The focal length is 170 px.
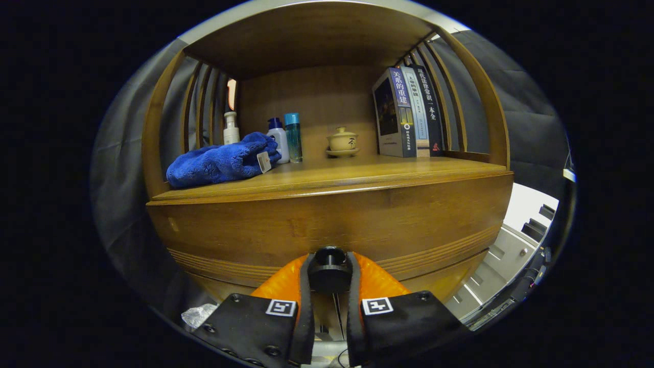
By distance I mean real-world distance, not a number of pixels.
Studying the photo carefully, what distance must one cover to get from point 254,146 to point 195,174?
10.4 cm

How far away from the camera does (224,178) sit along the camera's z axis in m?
0.198

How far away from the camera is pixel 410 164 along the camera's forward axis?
8.27 inches

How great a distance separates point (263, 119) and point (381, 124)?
363 mm

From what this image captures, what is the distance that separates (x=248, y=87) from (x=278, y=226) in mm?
580

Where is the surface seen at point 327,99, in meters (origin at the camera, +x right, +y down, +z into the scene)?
(-0.013, -0.326, 0.450)

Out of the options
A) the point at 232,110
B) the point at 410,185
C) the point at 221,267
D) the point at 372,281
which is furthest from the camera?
the point at 232,110

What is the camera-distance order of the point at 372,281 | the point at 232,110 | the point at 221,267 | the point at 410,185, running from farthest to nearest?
the point at 232,110
the point at 221,267
the point at 410,185
the point at 372,281

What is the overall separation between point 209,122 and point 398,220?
0.462 metres

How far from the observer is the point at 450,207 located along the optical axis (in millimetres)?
149

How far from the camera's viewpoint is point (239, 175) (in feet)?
0.643

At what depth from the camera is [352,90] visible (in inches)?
17.35

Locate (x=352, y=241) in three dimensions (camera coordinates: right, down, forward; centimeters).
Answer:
(2.0, 5.6, 15.3)

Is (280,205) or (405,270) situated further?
(405,270)

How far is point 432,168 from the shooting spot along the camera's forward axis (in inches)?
6.38

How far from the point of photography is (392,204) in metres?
0.145

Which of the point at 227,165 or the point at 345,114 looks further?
the point at 345,114

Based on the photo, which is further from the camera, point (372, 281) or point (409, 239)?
point (409, 239)

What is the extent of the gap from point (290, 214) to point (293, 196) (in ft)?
0.066

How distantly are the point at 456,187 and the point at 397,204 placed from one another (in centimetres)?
7.5

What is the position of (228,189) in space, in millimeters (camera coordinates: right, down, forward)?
(-108, -2, 151)

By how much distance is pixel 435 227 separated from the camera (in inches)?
6.08

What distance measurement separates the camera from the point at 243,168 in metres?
0.194
